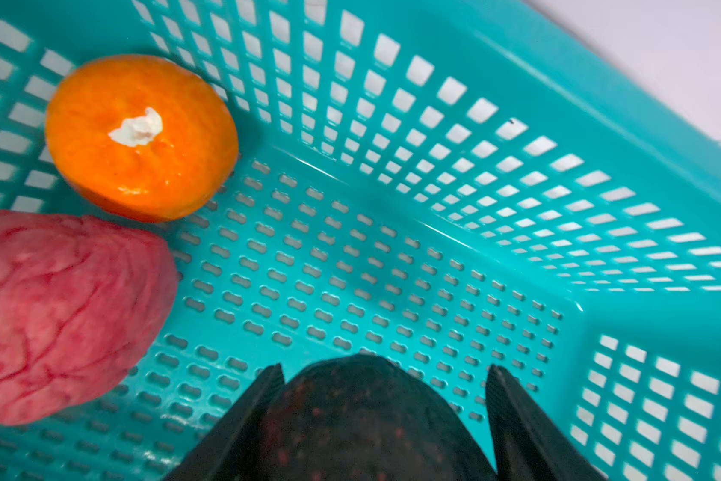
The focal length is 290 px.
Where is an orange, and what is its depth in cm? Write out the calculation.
Location: (140, 137)
Opposite edges: (103, 208), (177, 65)
Span in the image = sqrt((177 - 103)^2 + (208 - 65)^2) = 161 px
True span: about 6.0 cm
Distance = focal length * true span / span in the image = 290 * 6.0 / 161 = 10.8 cm
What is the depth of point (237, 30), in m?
0.10
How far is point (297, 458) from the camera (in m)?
0.06
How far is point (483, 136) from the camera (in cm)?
9.5
